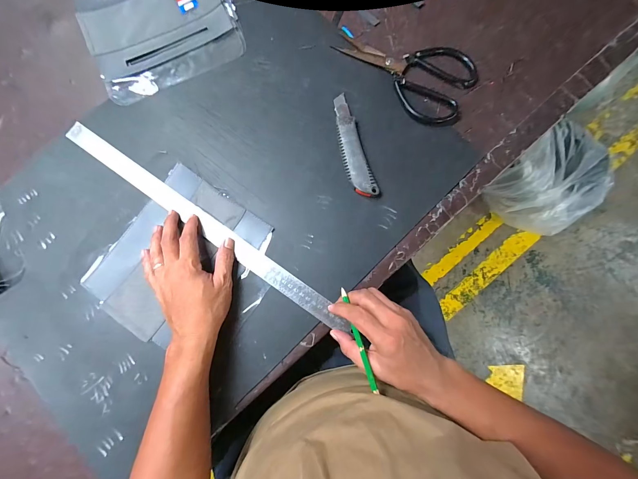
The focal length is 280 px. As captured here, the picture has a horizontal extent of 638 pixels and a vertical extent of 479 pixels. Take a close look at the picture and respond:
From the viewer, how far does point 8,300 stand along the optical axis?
15.55 inches

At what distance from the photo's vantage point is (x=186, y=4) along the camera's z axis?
1.509 ft

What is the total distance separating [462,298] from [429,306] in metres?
0.75

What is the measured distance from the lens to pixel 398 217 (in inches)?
15.74

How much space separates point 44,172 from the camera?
42.6cm

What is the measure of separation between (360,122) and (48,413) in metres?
0.59

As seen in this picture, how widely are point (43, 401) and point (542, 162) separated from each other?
1.44 meters

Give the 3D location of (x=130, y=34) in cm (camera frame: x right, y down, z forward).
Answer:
(-30.7, -33.4, 45.6)

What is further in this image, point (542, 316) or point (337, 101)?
point (542, 316)

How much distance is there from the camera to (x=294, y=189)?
0.41 meters

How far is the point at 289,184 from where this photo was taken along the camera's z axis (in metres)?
0.41

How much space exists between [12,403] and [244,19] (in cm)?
65.1

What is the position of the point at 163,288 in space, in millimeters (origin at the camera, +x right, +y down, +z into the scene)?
(-194, 61, 350)

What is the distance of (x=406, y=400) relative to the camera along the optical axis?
334mm

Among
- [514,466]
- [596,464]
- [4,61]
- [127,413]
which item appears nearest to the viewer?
[514,466]

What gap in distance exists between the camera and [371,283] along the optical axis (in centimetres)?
38.6

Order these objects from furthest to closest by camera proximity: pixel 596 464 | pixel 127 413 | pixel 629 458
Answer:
pixel 629 458
pixel 127 413
pixel 596 464

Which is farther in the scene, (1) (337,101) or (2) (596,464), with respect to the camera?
(1) (337,101)

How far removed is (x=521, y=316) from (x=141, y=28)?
1.47m

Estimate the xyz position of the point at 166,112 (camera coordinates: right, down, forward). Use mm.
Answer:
(-238, -198, 436)

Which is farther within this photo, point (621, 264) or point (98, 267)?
point (621, 264)

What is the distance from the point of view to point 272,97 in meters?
0.44

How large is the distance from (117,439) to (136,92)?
0.50 metres
